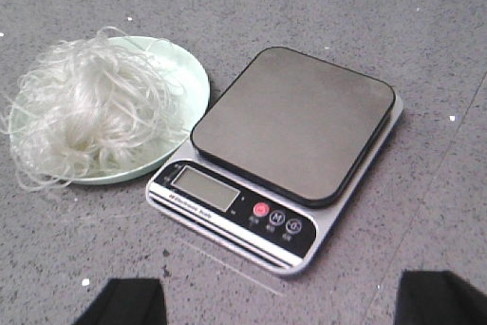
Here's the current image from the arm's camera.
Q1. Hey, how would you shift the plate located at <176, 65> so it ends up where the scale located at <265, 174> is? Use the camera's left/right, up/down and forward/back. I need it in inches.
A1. Right: 4 in, down: 5 in, back: 5 in.

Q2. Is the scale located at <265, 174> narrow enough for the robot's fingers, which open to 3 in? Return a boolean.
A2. False

